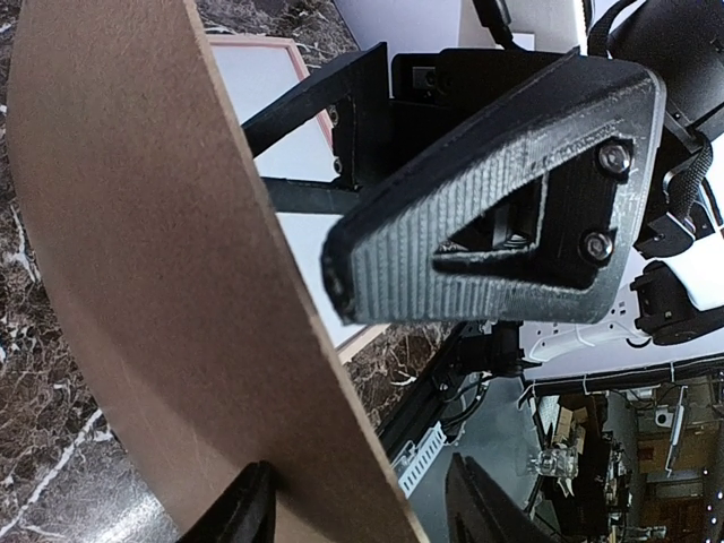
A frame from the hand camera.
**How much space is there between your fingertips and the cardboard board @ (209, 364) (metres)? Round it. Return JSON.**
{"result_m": 0.05}

